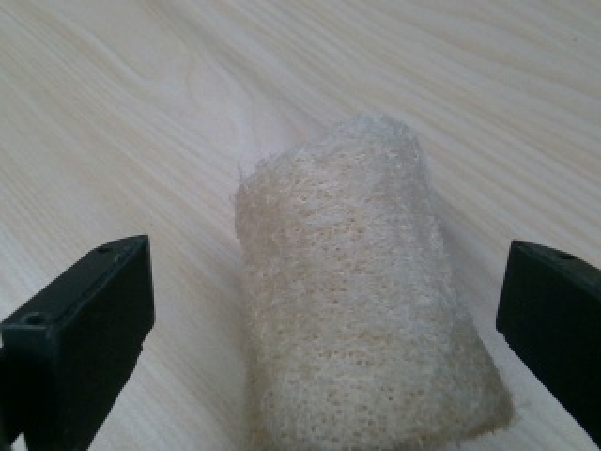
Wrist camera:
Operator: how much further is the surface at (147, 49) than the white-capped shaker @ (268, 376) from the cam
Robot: I don't see a white-capped shaker.
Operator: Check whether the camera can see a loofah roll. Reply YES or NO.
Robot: YES
